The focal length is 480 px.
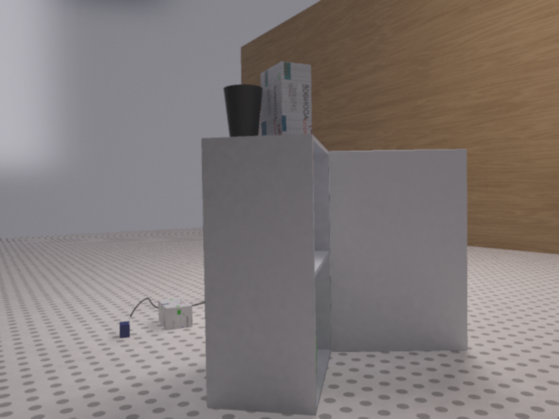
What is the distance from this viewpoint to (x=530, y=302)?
1.770 metres

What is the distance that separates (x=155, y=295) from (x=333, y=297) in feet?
3.368

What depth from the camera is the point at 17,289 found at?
7.150 ft

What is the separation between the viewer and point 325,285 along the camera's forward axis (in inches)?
48.31

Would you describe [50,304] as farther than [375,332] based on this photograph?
Yes

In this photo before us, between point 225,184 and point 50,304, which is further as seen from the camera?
point 50,304

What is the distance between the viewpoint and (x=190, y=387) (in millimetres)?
1023

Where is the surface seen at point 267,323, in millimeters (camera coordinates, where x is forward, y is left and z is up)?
(896, 23, -214)

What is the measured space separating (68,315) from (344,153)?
1.142 m

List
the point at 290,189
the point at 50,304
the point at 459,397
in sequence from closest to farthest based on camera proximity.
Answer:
1. the point at 290,189
2. the point at 459,397
3. the point at 50,304

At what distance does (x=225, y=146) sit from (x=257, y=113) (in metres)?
0.117

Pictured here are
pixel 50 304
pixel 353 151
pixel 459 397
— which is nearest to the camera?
pixel 459 397

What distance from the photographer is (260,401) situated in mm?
903

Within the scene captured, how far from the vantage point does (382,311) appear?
4.036 ft

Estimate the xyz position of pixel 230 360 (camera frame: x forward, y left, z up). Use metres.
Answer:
(0.911, 0.094, -0.289)

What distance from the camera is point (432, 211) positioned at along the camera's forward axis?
1.222m

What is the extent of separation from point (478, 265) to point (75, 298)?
207.3cm

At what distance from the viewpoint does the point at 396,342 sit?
1232 millimetres

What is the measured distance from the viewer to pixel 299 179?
2.874 feet

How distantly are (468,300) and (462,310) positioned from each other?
63.6 centimetres

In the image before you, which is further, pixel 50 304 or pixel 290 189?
pixel 50 304

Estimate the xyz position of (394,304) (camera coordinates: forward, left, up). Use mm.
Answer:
(1229, -296, -244)

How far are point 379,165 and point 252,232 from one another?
0.472 meters
